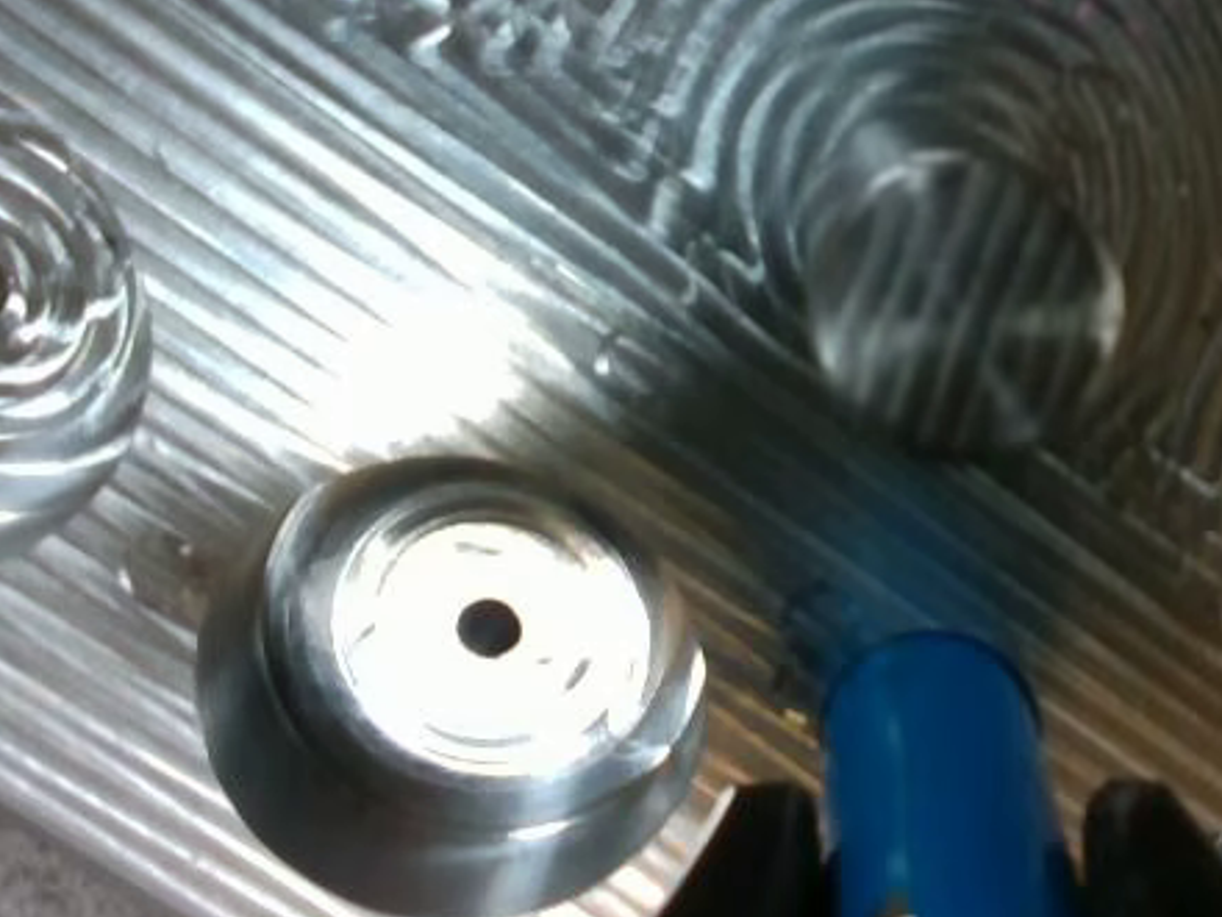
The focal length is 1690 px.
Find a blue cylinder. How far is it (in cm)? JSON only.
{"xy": [956, 882], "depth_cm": 9.9}
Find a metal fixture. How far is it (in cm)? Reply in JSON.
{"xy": [456, 676], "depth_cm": 14.0}
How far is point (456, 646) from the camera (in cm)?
13.9
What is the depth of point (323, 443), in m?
0.133
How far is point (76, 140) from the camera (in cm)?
12.6
